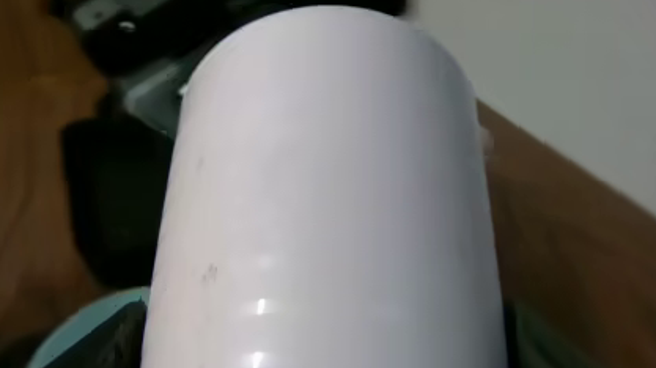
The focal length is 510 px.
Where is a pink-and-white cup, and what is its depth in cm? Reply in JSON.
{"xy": [326, 225], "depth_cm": 7.7}
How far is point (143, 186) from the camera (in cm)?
56.5
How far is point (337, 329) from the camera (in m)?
0.07
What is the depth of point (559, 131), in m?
0.59
